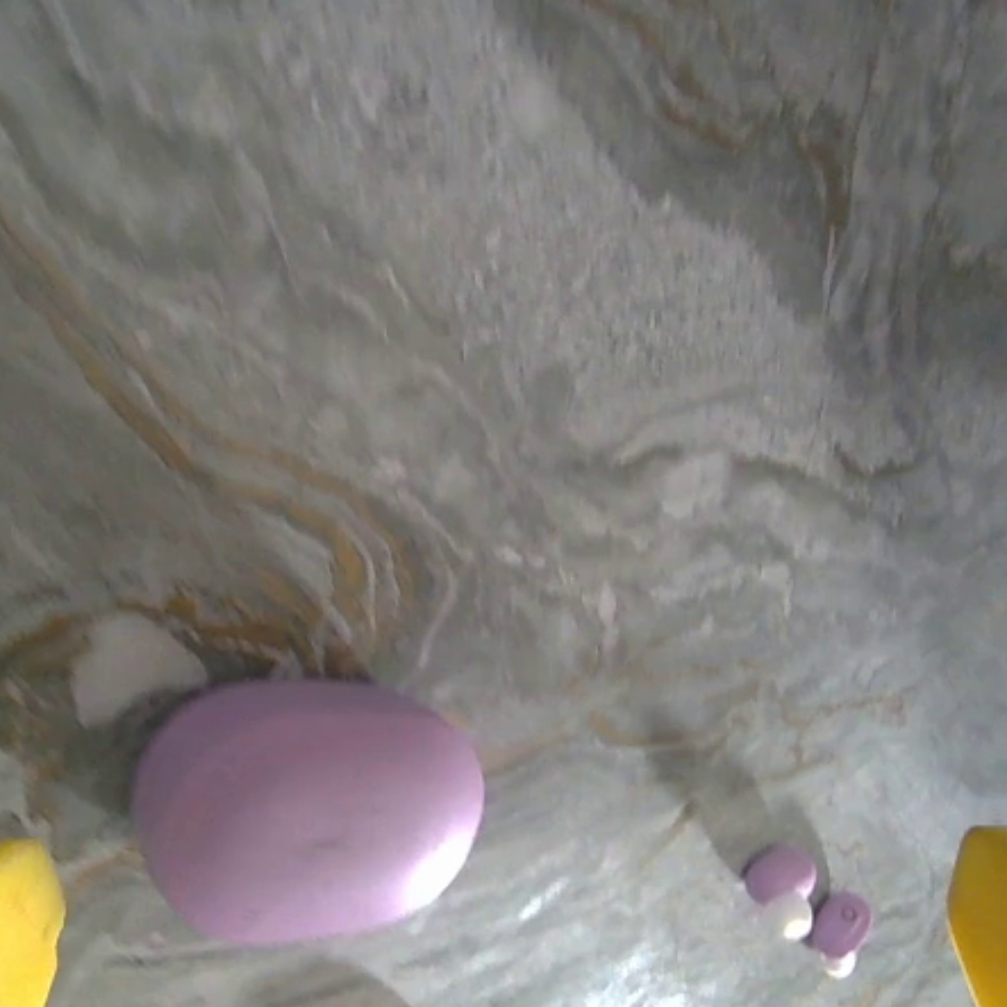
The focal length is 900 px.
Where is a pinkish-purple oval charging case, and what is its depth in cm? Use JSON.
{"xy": [301, 808], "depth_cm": 14.0}
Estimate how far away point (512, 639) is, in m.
0.19
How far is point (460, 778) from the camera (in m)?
0.16
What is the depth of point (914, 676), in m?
0.29
